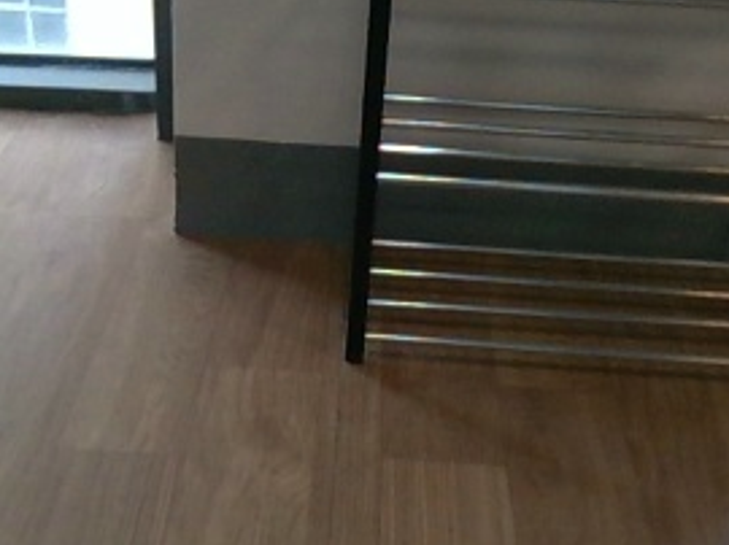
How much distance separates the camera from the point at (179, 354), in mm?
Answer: The point at (179, 354) sits about 1011 mm away.
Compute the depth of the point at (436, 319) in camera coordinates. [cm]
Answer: Roughly 108.1 cm from the viewpoint.
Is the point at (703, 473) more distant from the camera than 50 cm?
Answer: yes
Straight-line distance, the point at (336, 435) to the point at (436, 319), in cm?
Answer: approx 20.9 cm
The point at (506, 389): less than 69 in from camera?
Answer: yes
